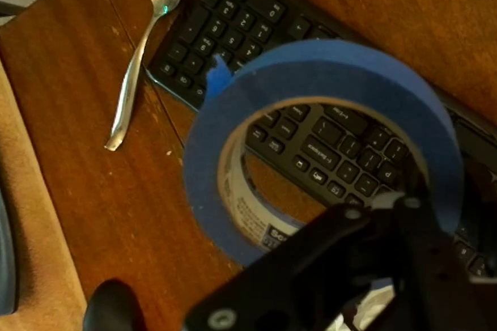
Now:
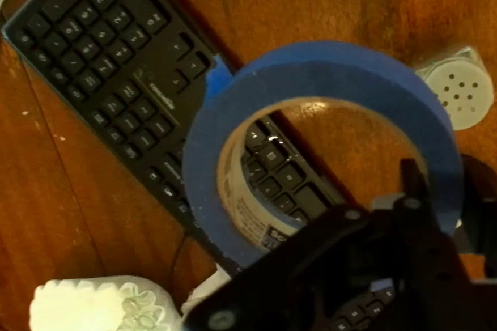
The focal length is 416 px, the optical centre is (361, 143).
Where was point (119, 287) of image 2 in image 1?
hidden
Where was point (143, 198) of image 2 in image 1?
[288, 206]
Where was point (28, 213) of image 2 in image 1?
[179, 262]
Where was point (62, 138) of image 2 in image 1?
hidden
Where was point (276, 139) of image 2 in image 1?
hidden
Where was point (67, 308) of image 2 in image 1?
out of view
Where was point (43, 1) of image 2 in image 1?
[180, 29]
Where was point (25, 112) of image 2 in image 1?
[168, 152]
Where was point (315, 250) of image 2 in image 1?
on the gripper
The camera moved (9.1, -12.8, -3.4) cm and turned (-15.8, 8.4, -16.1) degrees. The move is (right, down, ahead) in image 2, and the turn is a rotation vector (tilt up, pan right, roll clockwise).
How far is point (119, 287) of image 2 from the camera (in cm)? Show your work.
Same point in image 1: hidden, so can't triangulate
Depth by eye ≈ 38.1 cm
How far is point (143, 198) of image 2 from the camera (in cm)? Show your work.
Same point in image 1: (288, 206)
Lens distortion: small
Corrected for the turn = (288, 206) rotated by (15.8, -8.4, 16.1) degrees = (224, 59)
Disparity in y = 59 − 198 = -139 px
Pixels from centre = 59 − 143 = -84 px
Depth = (focal length × move down − pixels from centre × move ahead) ÷ disparity = (416 × (-12.8) − (-84) × (-3.4)) ÷ (-139) = (-5324.8 − 285.6) ÷ (-139) = -5610.4 ÷ (-139) = 40.4 cm
